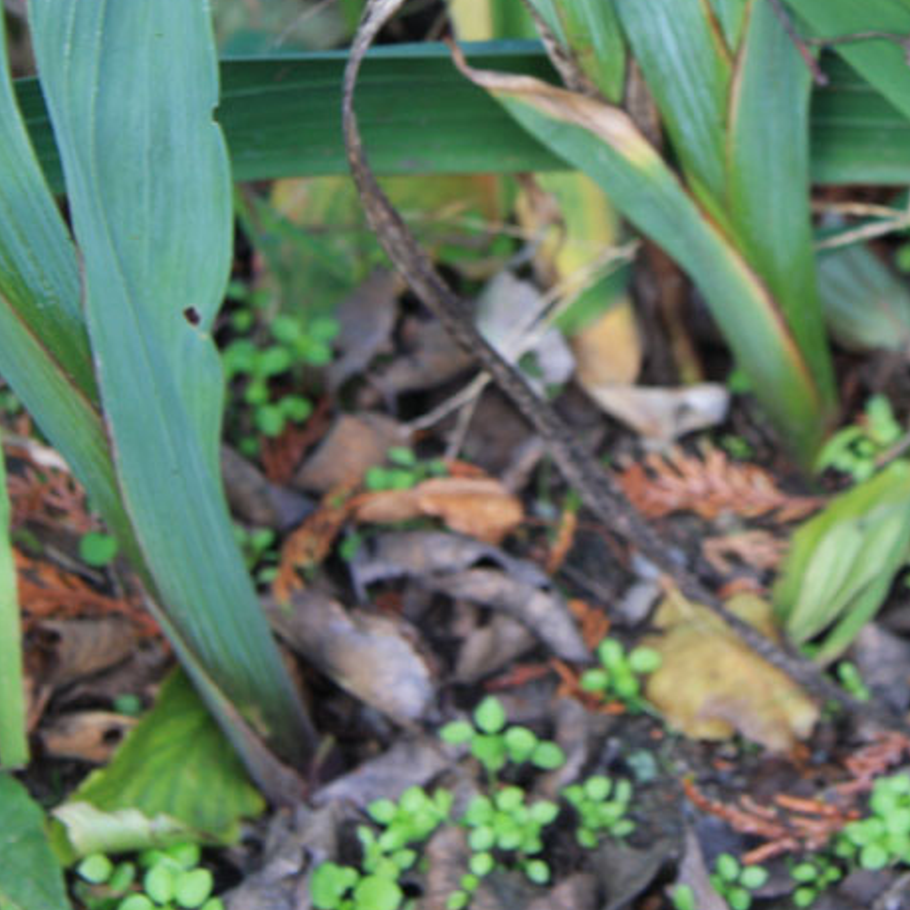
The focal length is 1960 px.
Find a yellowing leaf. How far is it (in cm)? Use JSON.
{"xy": [722, 679], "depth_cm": 56.4}
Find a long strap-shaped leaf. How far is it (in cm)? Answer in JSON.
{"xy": [149, 181], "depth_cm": 42.2}
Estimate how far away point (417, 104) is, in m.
0.503
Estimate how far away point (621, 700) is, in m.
0.567
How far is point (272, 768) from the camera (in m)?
0.518
